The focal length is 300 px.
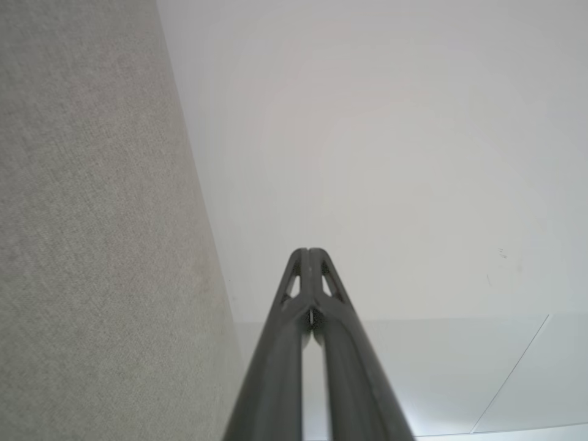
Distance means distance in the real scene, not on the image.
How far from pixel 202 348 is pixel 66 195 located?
236 mm

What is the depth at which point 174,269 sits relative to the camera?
293 millimetres

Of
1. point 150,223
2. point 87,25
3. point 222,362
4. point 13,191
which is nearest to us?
point 13,191

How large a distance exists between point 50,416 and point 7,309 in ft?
0.22

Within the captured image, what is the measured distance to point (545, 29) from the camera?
0.40 meters

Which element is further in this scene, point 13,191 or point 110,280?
point 110,280

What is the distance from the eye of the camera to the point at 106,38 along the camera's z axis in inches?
8.36

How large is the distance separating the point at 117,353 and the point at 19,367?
6.9 cm

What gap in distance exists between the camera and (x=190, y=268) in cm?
32.6

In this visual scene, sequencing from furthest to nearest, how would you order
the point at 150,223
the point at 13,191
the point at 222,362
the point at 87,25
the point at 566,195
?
the point at 566,195
the point at 222,362
the point at 150,223
the point at 87,25
the point at 13,191

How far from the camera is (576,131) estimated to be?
1.520 ft

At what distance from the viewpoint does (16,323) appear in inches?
5.91

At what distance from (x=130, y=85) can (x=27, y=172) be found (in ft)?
0.39

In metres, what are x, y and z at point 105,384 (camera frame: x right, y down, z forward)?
(-0.125, 0.109, 0.206)

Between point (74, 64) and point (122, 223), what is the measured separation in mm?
106

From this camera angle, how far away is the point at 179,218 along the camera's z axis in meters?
0.31

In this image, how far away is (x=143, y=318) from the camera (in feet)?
0.80

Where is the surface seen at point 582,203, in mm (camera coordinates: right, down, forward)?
(548, -32, 525)

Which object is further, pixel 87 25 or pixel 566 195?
pixel 566 195

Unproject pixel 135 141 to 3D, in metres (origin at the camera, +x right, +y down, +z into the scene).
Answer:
(-0.125, -0.063, 0.242)

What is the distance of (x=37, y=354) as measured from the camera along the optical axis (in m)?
0.16

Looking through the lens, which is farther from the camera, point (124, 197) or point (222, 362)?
point (222, 362)

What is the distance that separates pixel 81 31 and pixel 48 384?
211mm
